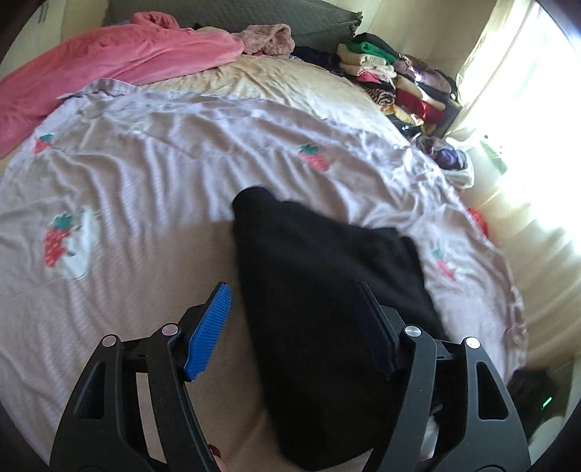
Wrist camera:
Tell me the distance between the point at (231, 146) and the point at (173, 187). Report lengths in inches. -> 4.5 inches
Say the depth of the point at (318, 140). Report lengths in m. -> 0.402 metres
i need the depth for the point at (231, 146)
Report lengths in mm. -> 309 millimetres
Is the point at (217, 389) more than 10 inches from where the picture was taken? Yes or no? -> no
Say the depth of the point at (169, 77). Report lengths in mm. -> 511 millimetres
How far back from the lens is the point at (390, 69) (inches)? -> 46.1 inches
